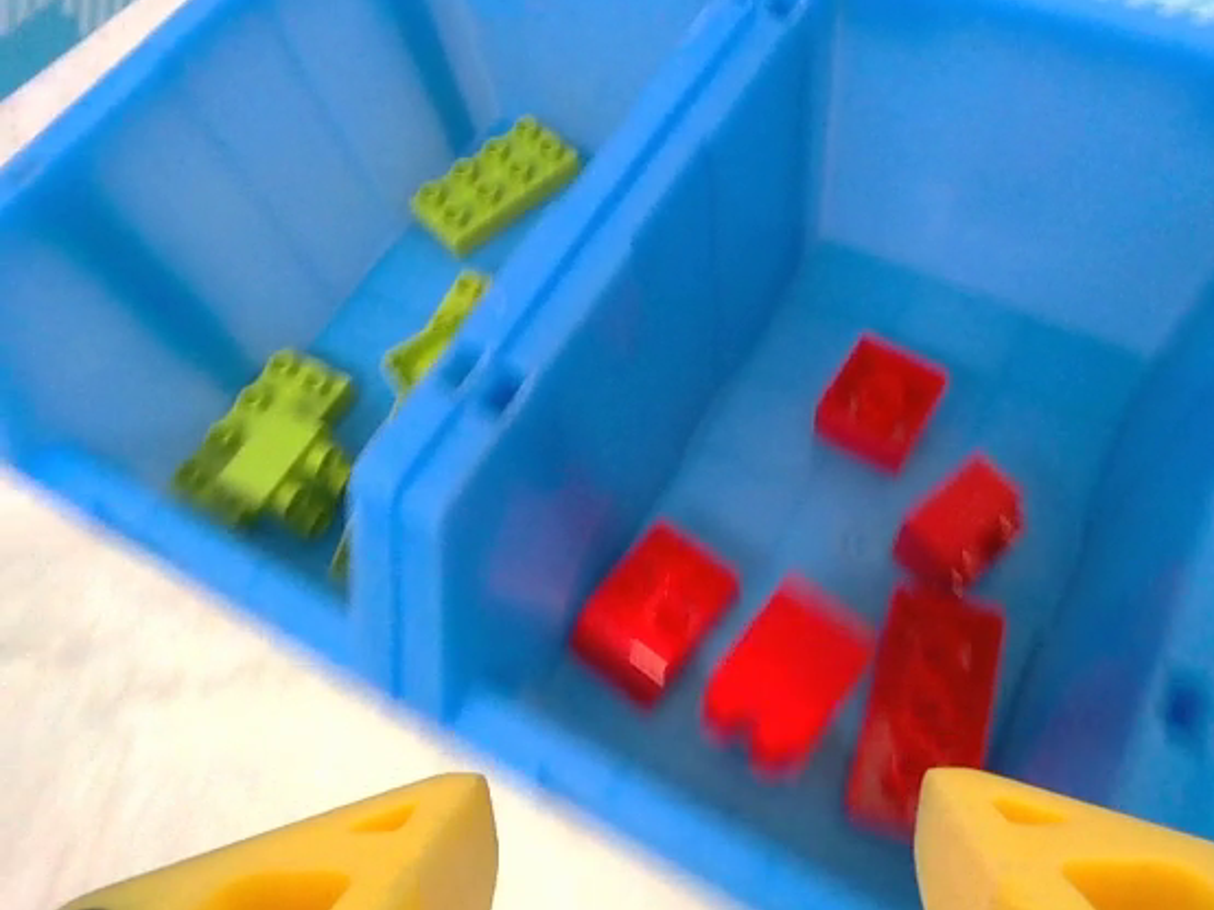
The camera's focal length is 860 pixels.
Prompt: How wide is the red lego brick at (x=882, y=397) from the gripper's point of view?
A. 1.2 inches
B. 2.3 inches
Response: A

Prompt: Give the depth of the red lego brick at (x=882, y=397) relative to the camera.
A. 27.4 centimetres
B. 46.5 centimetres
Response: A

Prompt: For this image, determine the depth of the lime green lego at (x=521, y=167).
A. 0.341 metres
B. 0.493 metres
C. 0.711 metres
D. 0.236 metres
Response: A

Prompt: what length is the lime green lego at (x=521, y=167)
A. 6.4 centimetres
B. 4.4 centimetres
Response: A

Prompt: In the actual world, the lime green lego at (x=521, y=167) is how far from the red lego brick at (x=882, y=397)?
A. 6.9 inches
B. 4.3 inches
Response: A

